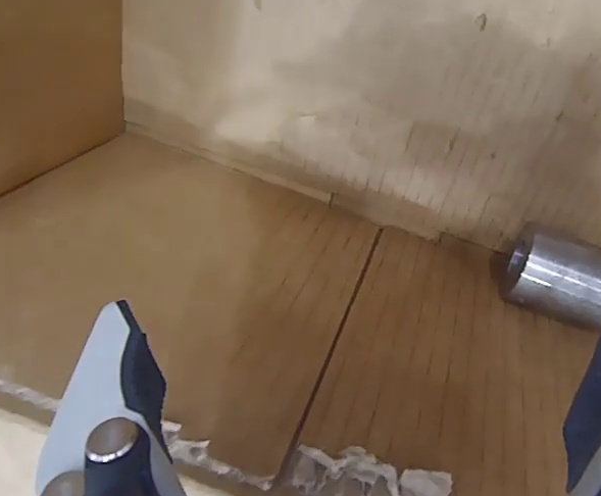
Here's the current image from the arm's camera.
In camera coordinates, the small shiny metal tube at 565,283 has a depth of 8.2 in.
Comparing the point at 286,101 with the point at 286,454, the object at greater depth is the point at 286,101.
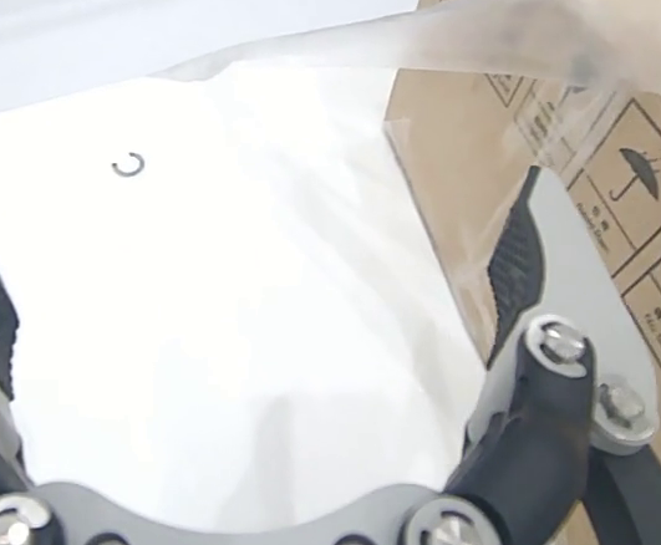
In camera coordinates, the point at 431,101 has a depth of 11.9 in.
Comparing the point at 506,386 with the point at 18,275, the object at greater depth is the point at 18,275.
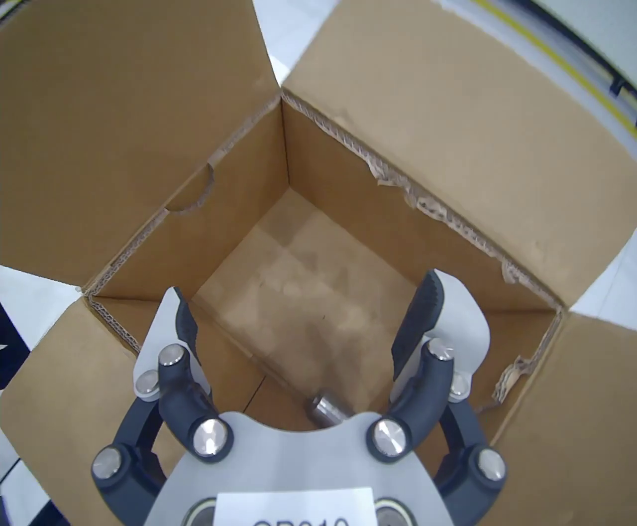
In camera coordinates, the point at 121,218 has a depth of 6.7 in.
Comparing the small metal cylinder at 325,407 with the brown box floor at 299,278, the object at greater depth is the brown box floor.
